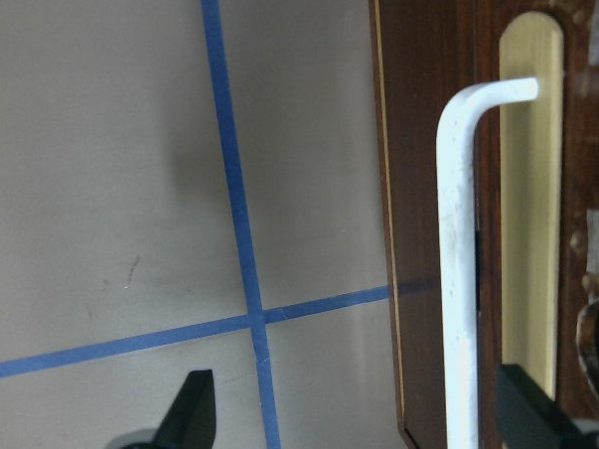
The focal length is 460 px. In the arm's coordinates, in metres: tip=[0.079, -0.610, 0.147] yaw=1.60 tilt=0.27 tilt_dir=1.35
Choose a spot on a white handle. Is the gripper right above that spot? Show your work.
White handle: at (457, 271)
Where the gripper would land: (274, 259)
Offset right in the picture ~ 0.041 m
Offset up in the picture ~ 0.034 m (measured in the arm's xy plane; from this camera angle, the point appears below the landing spot)
Picture right, in the arm's axes = (cos(yaw), sin(yaw)) = (cos(1.60), sin(1.60)) = (-0.029, 1.000)
Picture up, in the arm's axes = (-sin(yaw), cos(yaw)) = (-1.000, -0.029)
Move = offset right * picture right + offset up * picture up = 0.041 * (-0.029, 1.000) + 0.034 * (-1.000, -0.029) = (-0.035, 0.040) m
New position = tip + move = (0.079, -0.610) + (-0.035, 0.040) = (0.044, -0.570) m
Length of the move = sqrt((-0.035)**2 + 0.040**2) = 0.053 m
Lined up (within 0.02 m)? 0.053 >= 0.02, so no
